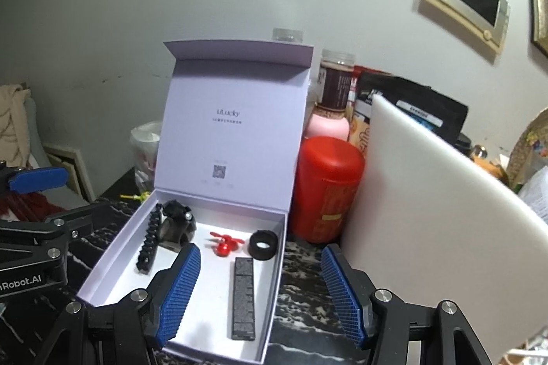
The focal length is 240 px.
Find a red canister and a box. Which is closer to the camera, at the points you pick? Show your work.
Red canister: pixel (329, 168), depth ~ 30.4 cm
Box: pixel (232, 122), depth ~ 34.8 cm
Depths: 30.4 < 34.8
Answer: red canister
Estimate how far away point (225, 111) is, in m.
0.348
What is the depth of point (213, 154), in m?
0.355
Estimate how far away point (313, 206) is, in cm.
34.1
